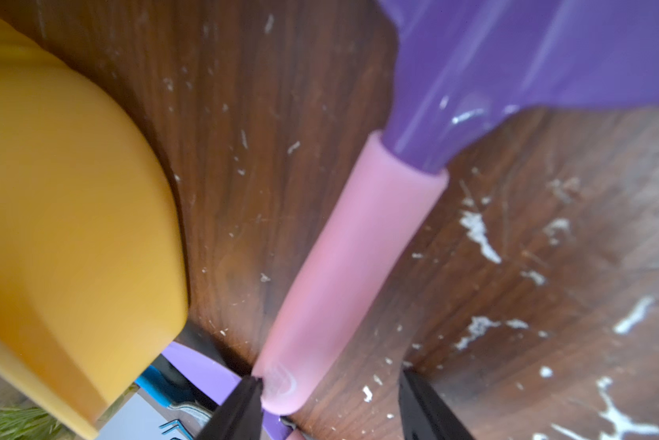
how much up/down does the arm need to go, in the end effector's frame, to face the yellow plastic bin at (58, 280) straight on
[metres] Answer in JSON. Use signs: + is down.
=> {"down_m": -0.039}
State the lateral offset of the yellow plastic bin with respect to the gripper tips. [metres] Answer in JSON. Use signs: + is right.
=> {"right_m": -0.086}
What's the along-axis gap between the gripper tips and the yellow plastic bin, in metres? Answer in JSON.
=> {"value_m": 0.008}
